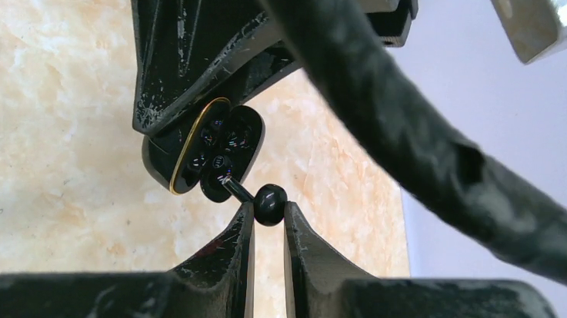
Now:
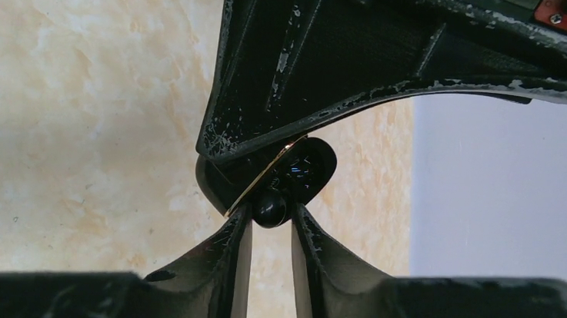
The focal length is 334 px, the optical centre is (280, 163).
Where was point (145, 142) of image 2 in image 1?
[116, 142]
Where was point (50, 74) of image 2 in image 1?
[26, 86]
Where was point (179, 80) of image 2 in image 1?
hidden
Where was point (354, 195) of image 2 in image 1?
[336, 188]
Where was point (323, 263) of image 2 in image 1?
on the gripper
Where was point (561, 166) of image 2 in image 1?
[536, 137]
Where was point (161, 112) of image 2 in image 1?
[130, 115]
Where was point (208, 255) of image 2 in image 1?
on the gripper
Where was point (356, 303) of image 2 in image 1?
on the gripper
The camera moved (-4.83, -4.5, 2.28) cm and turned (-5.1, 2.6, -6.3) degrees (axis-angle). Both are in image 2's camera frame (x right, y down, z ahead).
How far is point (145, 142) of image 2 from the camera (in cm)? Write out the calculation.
Match in image 1: (116, 142)
Lens distortion: small
With the camera's turn undone = (116, 142) rotated by (5.1, -2.6, 6.3) degrees = (100, 92)
Shift in y = 92 − 142 = -50 px
Pixels from centre = 92 − 163 = -71 px
Depth = (focal length × move down − pixels from centre × move ahead) / shift = (334 × (-4.5) − (-71) × 2.28) / (-50) = (-1503 − (-161.88)) / (-50) = -1341.12 / (-50) = 26.8 cm
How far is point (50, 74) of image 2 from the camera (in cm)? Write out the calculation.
Match in image 1: (26, 86)
Lens distortion: small
With the camera's turn undone = (26, 86) rotated by (5.1, -2.6, 6.3) degrees = (6, 20)
Shift in y = 20 − 74 = -54 px
Pixels from centre = 20 − 163 = -143 px
Depth = (focal length × move down − pixels from centre × move ahead) / shift = (334 × (-4.5) − (-143) × 2.28) / (-54) = (-1503 − (-326.04)) / (-54) = -1176.96 / (-54) = 21.8 cm
